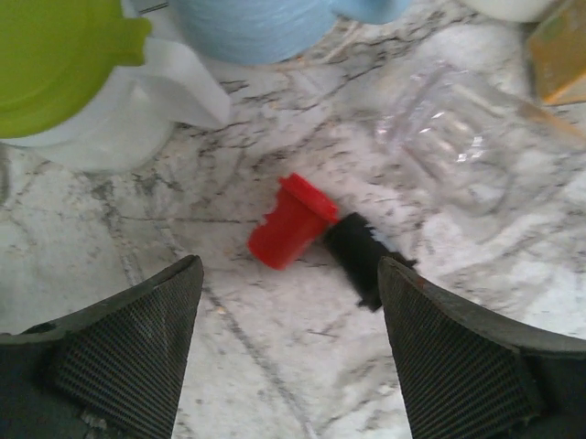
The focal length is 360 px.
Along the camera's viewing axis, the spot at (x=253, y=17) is 16.5 centimeters out.
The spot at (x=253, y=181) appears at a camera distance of 20.1 centimeters.
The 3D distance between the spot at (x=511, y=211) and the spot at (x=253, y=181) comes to 14.1 centimeters.
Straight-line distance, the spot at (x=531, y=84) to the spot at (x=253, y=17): 15.6 centimeters.
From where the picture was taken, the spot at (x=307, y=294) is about 19.3 centimeters away.
